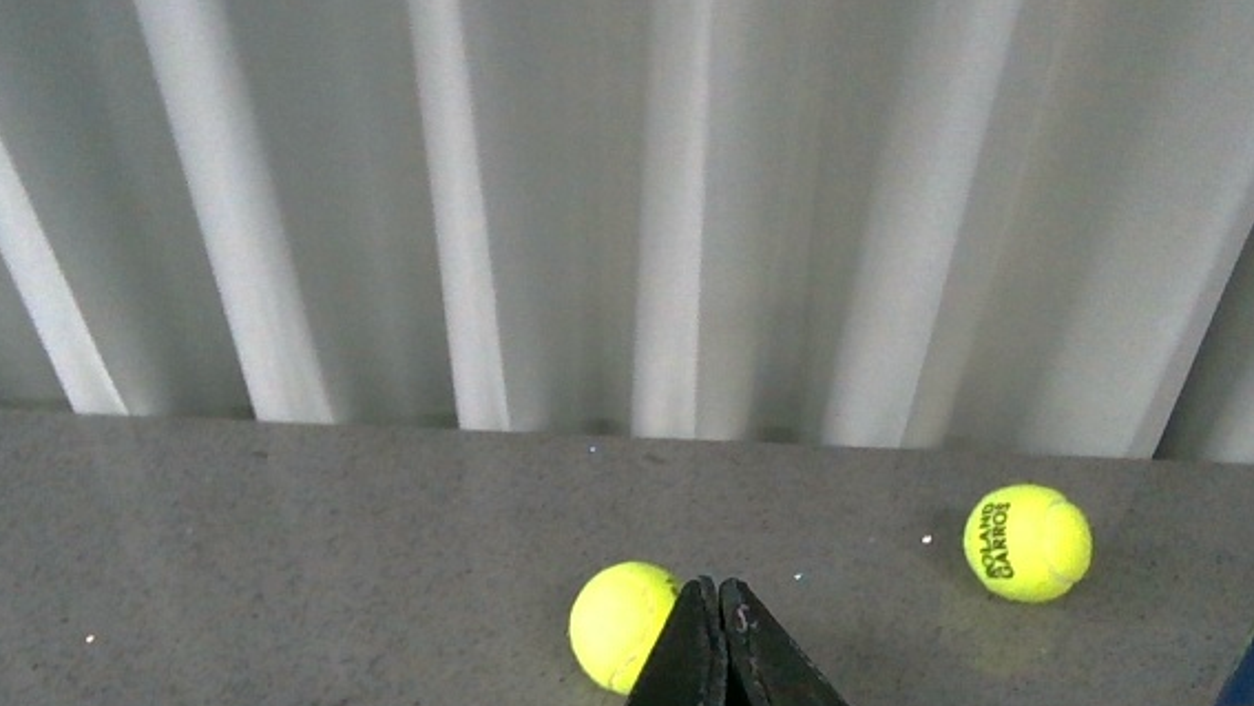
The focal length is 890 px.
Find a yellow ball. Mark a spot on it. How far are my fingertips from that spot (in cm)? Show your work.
Where the fingertips would meet: pixel (697, 615), depth ≈ 10.2 cm
Yellow ball: pixel (1027, 536), depth ≈ 50.2 cm
Forward = object depth - fingertip depth = 50.2 - 10.2 = 40.0 cm
Right of the fingertips ≈ 22.4 cm
Down from the fingertips ≈ 4.0 cm
Distance = sqrt(forward^2 + right^2 + down^2) = sqrt(40.0^2 + 22.4^2 + 4.0^2) = 46.0 cm
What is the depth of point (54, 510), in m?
0.580
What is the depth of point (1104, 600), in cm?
54.1
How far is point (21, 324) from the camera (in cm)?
66.3
